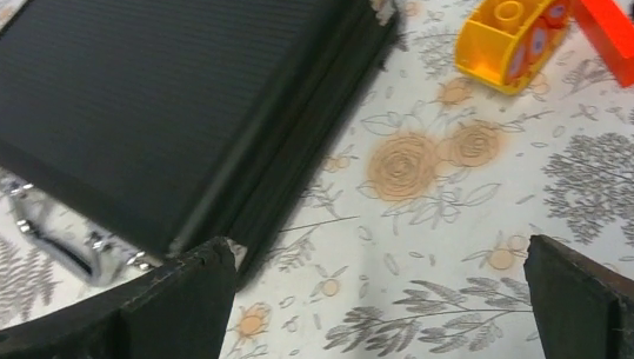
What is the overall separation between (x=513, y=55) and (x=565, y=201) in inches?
3.01

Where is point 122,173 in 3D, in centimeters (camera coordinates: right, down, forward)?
(-9.9, -0.3, 27.9)

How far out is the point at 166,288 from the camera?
0.108 metres

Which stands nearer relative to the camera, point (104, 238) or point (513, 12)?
point (513, 12)

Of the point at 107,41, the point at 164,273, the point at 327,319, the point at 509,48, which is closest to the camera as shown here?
the point at 164,273

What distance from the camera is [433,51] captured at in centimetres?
31.3

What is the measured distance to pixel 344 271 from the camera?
270 mm

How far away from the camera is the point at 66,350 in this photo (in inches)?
3.01

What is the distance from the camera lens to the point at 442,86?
0.973 feet

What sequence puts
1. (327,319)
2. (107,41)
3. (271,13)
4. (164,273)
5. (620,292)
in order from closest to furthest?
(620,292)
(164,273)
(327,319)
(271,13)
(107,41)

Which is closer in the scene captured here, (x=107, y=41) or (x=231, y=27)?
(x=231, y=27)

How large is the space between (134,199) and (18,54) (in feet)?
0.651

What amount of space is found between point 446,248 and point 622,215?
0.276ft

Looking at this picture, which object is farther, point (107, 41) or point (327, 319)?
point (107, 41)

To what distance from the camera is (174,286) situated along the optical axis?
0.111 metres

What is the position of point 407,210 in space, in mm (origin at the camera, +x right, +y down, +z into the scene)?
(49, 16, 270)

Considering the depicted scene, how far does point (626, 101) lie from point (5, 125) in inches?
14.61

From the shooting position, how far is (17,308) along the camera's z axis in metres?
0.365

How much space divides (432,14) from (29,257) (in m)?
0.327

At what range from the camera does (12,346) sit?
77mm

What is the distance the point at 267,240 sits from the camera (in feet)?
0.941

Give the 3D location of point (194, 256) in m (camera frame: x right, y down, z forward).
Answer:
(-0.029, 0.019, 0.128)
